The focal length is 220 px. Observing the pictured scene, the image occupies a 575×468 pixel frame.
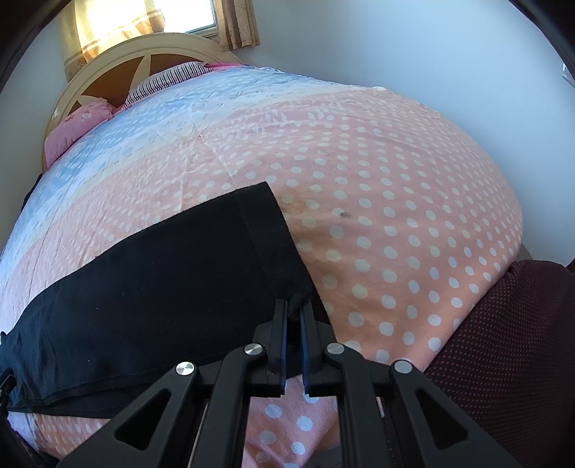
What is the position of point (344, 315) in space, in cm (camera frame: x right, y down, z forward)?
(3.4, 4.2, 13.0)

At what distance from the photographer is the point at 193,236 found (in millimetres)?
142

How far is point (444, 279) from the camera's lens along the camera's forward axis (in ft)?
0.448

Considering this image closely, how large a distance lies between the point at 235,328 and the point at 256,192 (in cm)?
9.4

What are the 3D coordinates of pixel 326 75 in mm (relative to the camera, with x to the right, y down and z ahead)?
(282, -1334, 1311)

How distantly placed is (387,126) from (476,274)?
0.222 meters

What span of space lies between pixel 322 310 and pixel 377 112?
323 millimetres

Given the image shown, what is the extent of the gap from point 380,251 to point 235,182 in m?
0.142

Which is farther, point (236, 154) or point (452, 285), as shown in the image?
point (236, 154)

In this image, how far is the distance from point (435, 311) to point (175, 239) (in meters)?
0.191

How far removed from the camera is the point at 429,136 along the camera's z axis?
0.240m

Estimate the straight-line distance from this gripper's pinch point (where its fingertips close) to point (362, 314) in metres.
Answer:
0.045

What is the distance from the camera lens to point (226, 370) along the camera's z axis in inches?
2.60

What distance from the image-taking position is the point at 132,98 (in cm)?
89.6

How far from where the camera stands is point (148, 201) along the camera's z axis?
0.689 ft

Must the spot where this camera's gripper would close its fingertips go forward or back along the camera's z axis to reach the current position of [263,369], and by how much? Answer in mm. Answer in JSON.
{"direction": "back", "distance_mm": 57}

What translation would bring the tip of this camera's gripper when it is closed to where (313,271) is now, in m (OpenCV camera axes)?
(0.015, -0.021, 0.016)

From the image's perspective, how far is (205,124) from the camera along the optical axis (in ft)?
1.161

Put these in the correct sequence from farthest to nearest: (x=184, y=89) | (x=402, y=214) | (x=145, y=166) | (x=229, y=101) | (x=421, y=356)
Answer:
(x=184, y=89)
(x=229, y=101)
(x=145, y=166)
(x=402, y=214)
(x=421, y=356)

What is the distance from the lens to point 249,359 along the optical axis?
7.3 cm

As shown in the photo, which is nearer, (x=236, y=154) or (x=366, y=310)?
(x=366, y=310)

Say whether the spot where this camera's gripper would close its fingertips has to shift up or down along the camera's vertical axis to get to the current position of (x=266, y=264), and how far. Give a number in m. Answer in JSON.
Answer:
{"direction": "up", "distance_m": 0.027}

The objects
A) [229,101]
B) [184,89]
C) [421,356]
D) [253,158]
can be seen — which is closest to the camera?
[421,356]

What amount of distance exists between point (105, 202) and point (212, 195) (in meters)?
0.213

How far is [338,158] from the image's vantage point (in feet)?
0.673

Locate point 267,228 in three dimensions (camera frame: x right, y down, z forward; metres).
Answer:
(-0.014, -0.013, 0.142)

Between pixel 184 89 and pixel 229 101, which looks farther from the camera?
pixel 184 89
